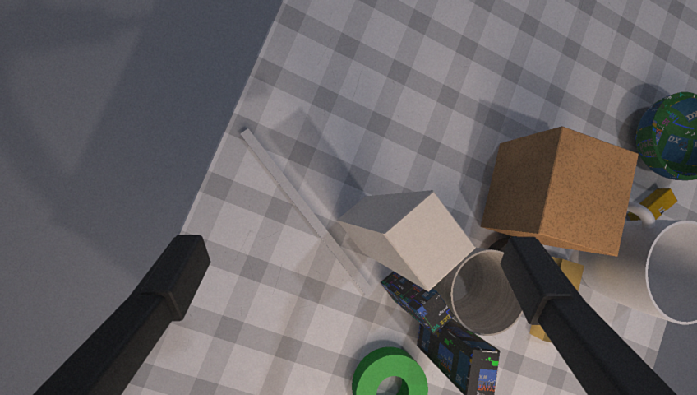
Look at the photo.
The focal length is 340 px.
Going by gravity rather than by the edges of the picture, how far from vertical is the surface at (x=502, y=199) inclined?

0 deg

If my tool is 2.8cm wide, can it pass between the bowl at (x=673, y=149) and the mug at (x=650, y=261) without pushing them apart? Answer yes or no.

yes

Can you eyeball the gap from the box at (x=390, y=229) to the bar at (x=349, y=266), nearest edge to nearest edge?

1.4cm

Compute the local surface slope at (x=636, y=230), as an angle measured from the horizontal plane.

87 deg

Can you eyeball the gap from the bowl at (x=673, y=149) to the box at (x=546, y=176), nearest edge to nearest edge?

8.3cm

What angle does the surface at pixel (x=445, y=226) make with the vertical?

90 deg

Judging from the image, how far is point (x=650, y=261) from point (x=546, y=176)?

22.1cm

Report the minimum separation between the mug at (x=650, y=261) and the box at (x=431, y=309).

19.5cm

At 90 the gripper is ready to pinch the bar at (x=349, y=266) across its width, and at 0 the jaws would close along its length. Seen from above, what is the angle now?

52 deg

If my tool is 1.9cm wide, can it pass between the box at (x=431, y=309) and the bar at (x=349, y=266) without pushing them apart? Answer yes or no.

no

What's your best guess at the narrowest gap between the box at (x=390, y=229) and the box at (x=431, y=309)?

3.5cm

